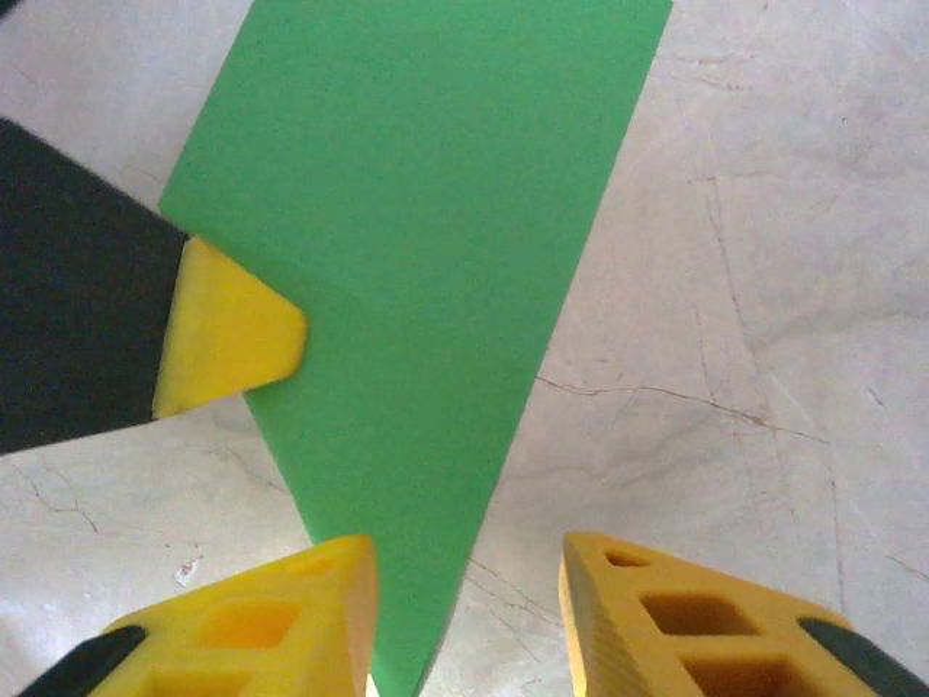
The forward offset of the green sheet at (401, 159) from the gripper's fingertips along the gripper's axis is 95 millimetres.
The left/right gap between the gripper fingers and the green sheet measures 17 millimetres left.
To point right at the green sheet, the image-frame shift for the gripper is up.
